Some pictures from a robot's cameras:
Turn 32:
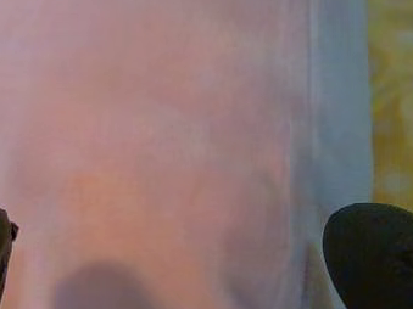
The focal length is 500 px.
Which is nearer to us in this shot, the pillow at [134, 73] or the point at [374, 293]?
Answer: The point at [374, 293].
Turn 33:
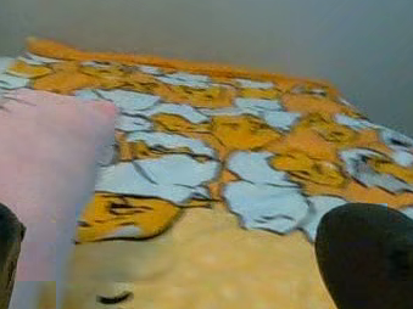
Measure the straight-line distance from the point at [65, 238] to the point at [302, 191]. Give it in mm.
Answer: 444 millimeters.
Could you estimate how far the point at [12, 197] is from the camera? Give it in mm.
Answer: 239 millimeters.
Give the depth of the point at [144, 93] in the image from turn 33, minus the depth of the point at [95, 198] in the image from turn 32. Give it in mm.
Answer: 862 millimeters.
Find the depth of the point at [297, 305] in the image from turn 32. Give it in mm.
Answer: 107 millimeters.
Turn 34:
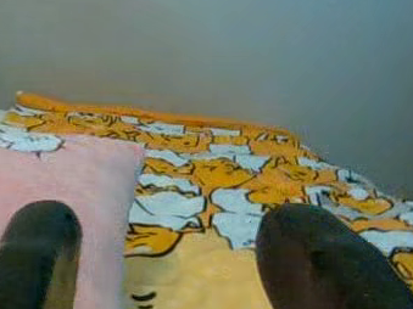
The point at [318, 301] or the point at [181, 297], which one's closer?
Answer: The point at [318, 301].
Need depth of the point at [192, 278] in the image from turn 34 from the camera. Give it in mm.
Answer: 520 millimeters.
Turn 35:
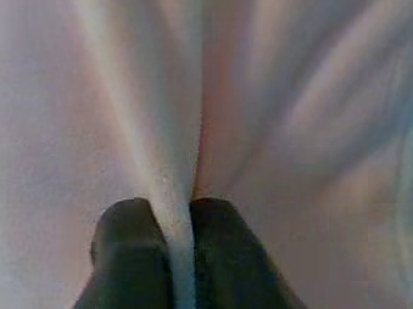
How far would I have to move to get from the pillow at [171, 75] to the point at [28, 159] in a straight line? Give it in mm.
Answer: 37 millimeters.
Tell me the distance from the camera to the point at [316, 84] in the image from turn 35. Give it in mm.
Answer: 109 millimeters.
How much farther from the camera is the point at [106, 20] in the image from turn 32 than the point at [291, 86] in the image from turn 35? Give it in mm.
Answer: 57 millimeters.
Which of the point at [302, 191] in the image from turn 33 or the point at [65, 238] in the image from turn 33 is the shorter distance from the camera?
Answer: The point at [65, 238] in the image from turn 33.
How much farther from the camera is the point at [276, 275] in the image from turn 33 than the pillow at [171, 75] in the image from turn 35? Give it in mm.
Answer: 348 millimeters.
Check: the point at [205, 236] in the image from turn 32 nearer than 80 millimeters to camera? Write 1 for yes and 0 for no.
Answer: 0
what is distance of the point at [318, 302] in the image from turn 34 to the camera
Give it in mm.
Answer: 80 millimeters.
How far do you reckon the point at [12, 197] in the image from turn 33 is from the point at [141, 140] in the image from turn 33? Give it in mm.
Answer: 499 millimeters.
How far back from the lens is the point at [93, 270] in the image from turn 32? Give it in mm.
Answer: 116 millimeters.
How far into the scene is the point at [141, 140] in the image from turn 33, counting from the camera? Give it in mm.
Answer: 736 millimeters.
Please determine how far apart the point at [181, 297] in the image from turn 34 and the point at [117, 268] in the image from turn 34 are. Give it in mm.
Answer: 166 millimeters.
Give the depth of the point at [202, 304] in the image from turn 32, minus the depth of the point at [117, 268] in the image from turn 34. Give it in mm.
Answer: -212 millimeters.
